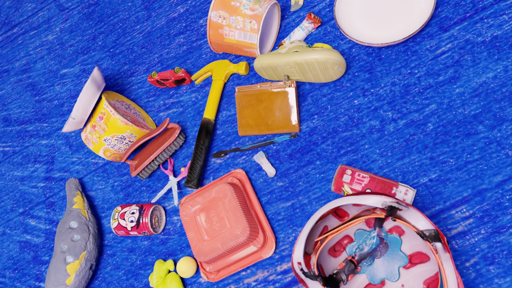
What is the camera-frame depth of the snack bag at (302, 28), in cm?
79.6
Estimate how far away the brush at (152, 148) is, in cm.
80.3
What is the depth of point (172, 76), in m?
0.850
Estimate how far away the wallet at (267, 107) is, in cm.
75.0
